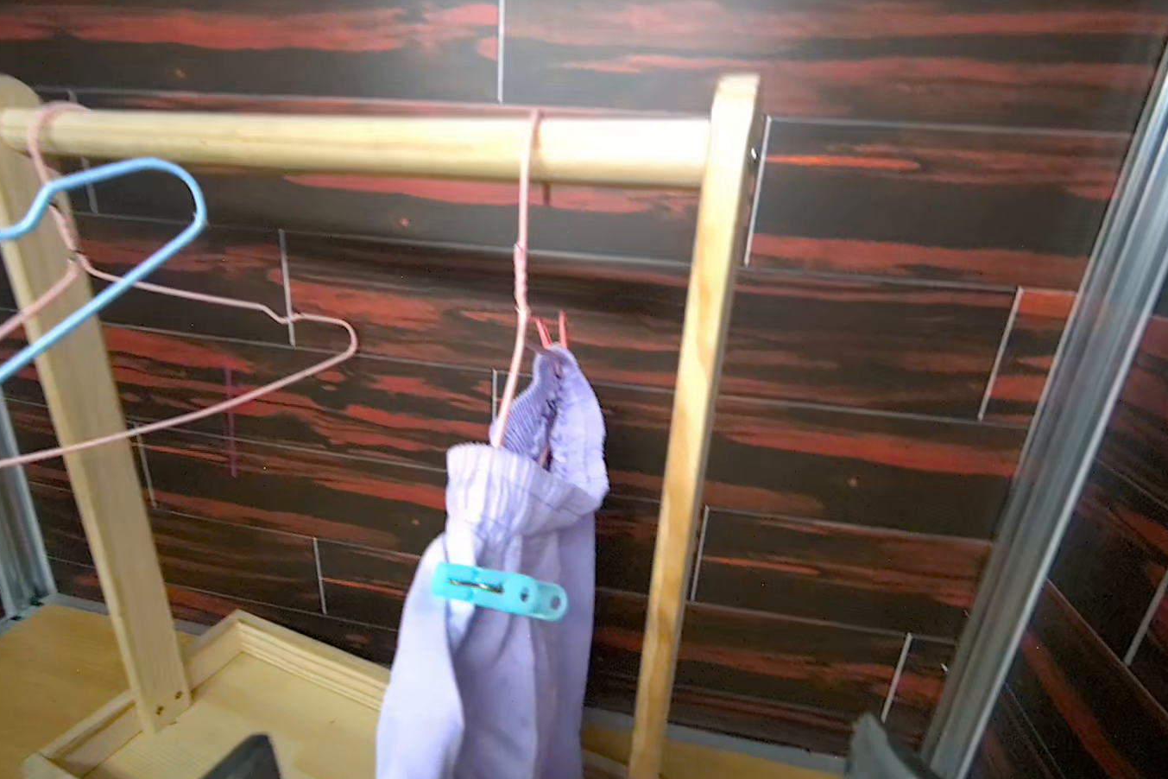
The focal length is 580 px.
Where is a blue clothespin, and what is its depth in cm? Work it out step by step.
Location: (496, 590)
Opposite edges: (432, 576), (567, 604)
Size in pixels = √((567 - 432)² + (604 - 576)²) = 138 px
Physical size ≈ 5.3 cm
Depth = focal length × physical size / size in pixels = 580 × 5.3 / 138 = 22.3 cm
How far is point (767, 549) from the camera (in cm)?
58.7
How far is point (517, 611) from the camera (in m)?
0.22
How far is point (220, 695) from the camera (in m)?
0.67
